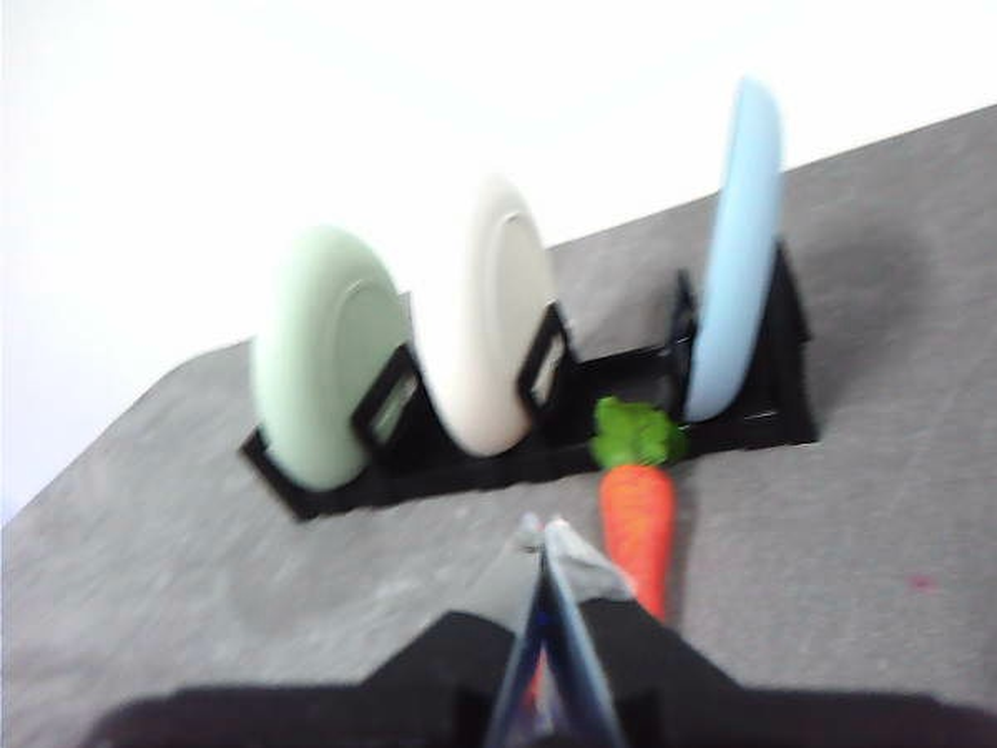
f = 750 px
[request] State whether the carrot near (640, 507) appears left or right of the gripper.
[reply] right
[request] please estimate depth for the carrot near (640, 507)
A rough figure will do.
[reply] 40 centimetres
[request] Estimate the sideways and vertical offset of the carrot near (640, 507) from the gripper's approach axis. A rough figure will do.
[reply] right: 5 centimetres and down: 13 centimetres
